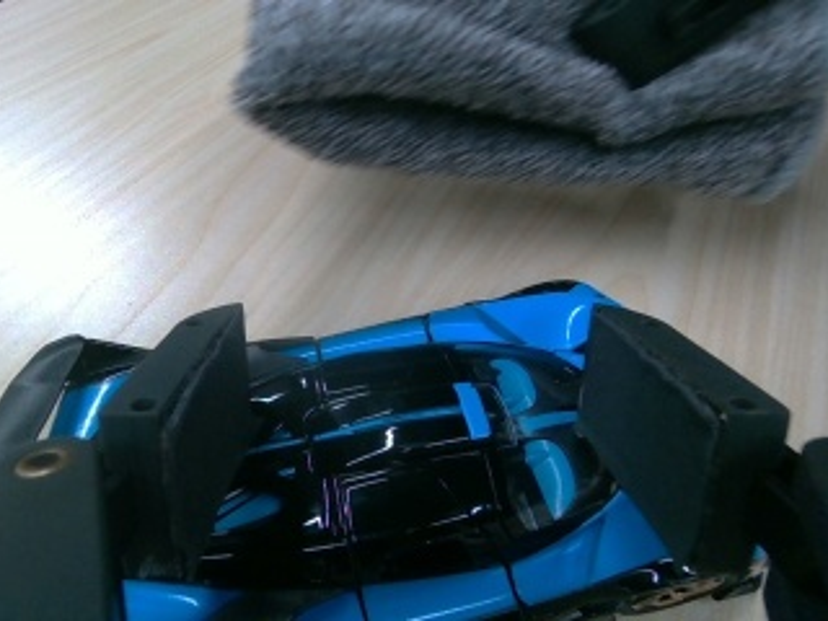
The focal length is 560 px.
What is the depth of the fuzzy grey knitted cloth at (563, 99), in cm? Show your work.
True size ≈ 14.5 cm
Opposite edges: (236, 99), (824, 99)
Size in the image = 824 - 236 = 588 px
Depth = focal length × true size / size in the image = 560 × 14.5 / 588 = 13.8 cm
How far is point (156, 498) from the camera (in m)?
0.06
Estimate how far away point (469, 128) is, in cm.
14.5
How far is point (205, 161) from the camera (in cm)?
21.0
